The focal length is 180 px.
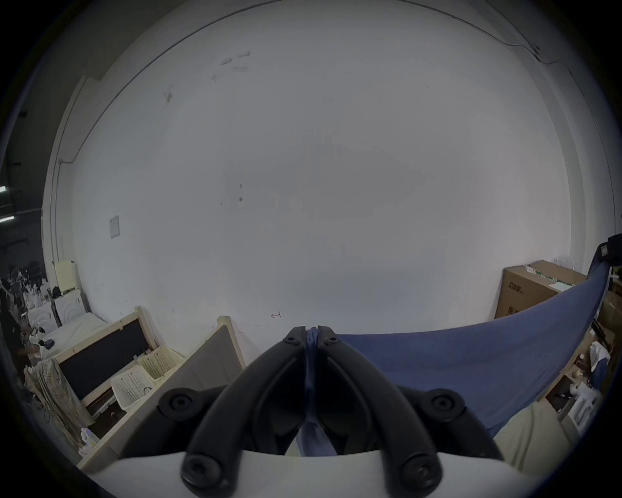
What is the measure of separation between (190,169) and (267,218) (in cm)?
52.0

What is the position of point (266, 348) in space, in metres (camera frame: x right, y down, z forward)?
(-0.230, 0.510, 0.849)

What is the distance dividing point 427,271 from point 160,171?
58.69 inches

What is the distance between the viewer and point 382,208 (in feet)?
2.236

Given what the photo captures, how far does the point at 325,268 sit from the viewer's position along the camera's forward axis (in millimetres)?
746

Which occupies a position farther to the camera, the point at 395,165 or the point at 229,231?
the point at 229,231

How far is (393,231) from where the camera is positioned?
690 millimetres

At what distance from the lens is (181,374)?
1.462 ft

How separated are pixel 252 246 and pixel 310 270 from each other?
0.878ft

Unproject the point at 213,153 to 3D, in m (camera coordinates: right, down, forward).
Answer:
(-0.467, -0.461, 0.723)

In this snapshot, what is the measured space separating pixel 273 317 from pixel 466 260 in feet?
3.147

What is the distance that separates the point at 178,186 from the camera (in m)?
0.771

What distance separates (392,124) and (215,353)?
4.082ft

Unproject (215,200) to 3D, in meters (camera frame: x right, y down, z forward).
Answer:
(-0.441, -0.228, 0.756)

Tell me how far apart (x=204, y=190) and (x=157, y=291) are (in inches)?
29.34

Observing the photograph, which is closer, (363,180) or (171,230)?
(363,180)

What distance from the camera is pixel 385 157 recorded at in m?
0.644

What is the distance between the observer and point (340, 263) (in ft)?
2.415

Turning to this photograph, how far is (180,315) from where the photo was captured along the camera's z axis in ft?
2.943

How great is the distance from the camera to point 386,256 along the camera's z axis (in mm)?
709

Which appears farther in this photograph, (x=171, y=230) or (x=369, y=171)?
(x=171, y=230)
